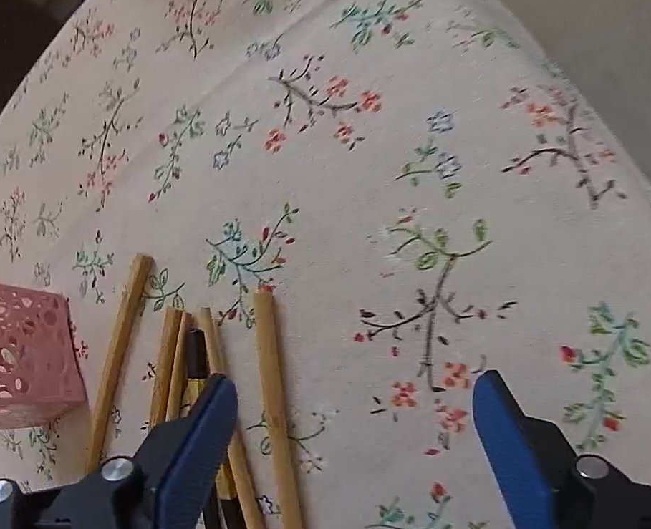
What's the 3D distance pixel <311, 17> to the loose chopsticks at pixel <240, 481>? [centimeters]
Approx. 21.8 cm
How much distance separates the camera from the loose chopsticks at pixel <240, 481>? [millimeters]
Approx. 167 mm
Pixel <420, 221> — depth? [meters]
Approx. 0.159 m
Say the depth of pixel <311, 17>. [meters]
Approx. 0.197 m
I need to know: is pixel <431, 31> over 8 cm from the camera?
Yes
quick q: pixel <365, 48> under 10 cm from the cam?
No
